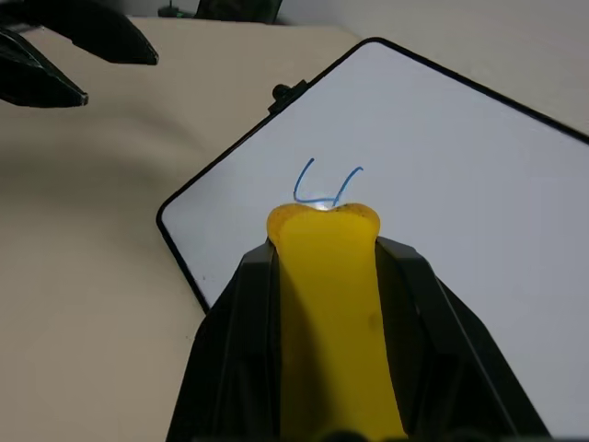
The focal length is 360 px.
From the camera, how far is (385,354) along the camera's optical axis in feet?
0.276

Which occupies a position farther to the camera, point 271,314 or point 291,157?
point 291,157

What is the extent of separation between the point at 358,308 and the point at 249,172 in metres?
0.194

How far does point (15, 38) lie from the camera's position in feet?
0.471

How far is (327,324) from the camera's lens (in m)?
0.087

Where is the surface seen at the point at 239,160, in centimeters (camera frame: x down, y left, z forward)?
(-4.6, 3.8, 27.7)

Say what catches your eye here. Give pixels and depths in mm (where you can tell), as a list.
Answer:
- drawing [327, 184]
- eraser [331, 305]: 89 mm

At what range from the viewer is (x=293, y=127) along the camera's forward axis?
10.71 inches

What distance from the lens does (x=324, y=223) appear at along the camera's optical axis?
0.100 m

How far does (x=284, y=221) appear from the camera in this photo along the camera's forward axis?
0.328 ft

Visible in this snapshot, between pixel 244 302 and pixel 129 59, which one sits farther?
pixel 129 59

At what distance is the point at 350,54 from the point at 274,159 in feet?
0.341

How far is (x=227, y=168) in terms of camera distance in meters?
0.278

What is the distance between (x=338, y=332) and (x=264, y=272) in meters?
0.023

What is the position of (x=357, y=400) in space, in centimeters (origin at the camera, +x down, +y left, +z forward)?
(3.9, -1.5, 7.9)

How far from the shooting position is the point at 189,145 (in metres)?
0.331

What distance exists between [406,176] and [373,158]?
26mm
